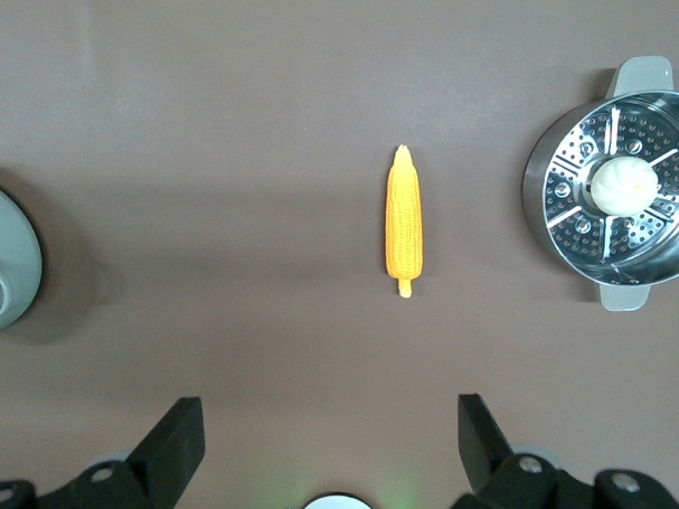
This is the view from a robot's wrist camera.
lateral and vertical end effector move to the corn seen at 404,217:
Right by 7.2 centimetres, then up by 4.7 centimetres
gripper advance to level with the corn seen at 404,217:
41.6 centimetres
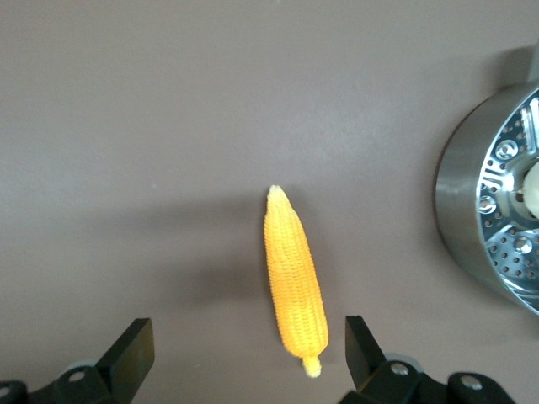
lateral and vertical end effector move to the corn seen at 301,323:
Right by 4.1 centimetres, then down by 7.1 centimetres
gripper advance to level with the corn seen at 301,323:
13.8 centimetres
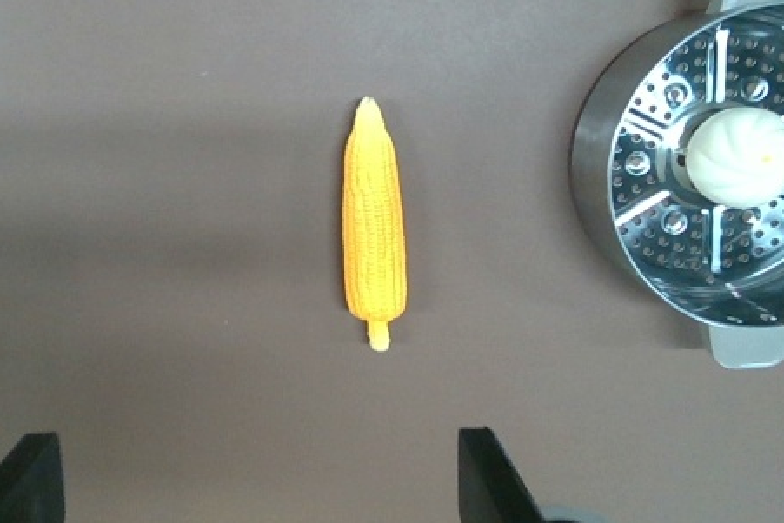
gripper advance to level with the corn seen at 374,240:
36.4 centimetres
